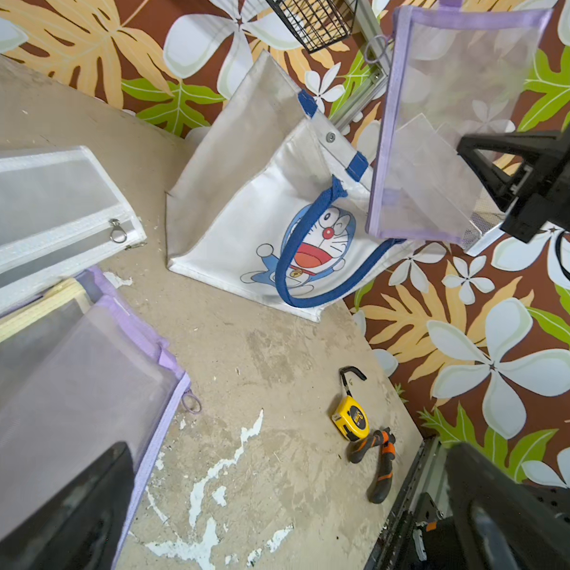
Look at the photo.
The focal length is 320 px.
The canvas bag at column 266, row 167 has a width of 31.0cm.
